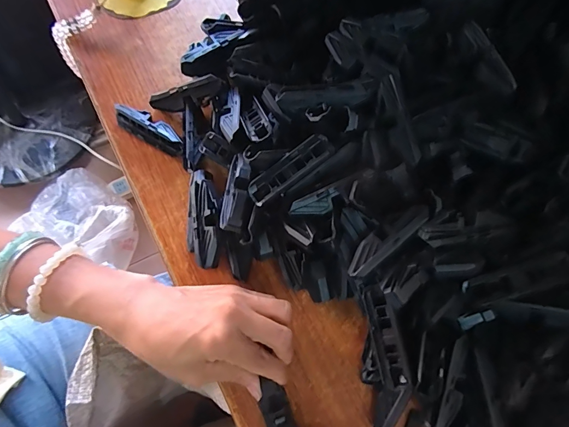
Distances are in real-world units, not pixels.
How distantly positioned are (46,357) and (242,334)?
0.265 meters

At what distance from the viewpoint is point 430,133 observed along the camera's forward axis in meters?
0.285

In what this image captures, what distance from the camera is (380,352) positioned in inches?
10.43

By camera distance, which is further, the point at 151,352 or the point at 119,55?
the point at 119,55

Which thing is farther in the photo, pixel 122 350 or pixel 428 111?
pixel 122 350

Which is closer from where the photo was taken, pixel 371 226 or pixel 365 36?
pixel 371 226

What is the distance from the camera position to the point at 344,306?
12.37 inches

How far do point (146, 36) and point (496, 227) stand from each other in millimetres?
384

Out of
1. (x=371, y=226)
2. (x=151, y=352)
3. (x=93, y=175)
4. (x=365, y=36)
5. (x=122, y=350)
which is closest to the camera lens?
(x=151, y=352)

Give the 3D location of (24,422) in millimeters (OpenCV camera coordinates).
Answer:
(-242, 195, 338)

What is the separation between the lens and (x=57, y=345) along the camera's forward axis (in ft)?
1.267

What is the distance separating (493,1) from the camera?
0.346 meters

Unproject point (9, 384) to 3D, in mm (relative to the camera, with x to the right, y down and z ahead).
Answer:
(-260, 161, 342)

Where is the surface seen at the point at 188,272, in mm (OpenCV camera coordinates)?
(-82, 50, 309)

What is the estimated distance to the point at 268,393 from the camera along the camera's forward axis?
10.52 inches

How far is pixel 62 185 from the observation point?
852 millimetres

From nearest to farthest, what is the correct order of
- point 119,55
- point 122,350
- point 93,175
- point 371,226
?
point 371,226 < point 119,55 < point 122,350 < point 93,175

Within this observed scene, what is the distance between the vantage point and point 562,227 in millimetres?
265

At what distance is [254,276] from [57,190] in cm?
74.9

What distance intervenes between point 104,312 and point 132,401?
21.9cm

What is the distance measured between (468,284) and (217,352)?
18.4 cm

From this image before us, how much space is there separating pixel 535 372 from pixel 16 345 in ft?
1.555

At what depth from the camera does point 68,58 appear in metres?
0.394
